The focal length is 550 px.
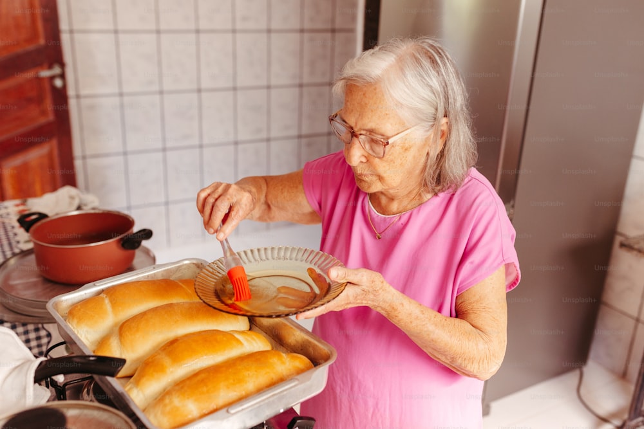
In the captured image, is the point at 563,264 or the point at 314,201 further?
the point at 563,264

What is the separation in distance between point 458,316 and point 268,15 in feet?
8.37

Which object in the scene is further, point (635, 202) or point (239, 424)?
point (635, 202)

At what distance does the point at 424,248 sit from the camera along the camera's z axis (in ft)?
3.67

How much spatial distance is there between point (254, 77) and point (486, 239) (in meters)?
2.44

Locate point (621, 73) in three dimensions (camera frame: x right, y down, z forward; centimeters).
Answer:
(108, -51, 197)

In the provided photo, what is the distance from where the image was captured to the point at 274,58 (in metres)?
3.25

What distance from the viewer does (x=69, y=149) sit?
287 cm

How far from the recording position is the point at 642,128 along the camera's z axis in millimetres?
2146

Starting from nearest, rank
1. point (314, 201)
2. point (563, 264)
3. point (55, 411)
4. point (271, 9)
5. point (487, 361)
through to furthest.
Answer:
point (55, 411) < point (487, 361) < point (314, 201) < point (563, 264) < point (271, 9)

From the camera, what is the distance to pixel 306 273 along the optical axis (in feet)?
3.23

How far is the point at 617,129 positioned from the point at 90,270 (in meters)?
1.91

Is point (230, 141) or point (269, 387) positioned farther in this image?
point (230, 141)

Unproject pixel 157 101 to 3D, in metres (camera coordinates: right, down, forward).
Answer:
(-0.91, -0.62, 3.02)

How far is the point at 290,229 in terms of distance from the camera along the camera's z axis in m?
3.62

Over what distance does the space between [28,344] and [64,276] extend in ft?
0.49

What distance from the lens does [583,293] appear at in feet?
7.52

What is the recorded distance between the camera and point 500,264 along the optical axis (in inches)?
41.0

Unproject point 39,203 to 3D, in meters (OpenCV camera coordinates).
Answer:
(-0.87, -0.03, 1.68)

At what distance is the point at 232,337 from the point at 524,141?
1.36m

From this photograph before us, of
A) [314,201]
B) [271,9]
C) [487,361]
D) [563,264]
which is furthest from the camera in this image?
[271,9]

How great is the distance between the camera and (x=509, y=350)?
2156mm

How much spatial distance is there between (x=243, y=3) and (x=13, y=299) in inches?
93.4
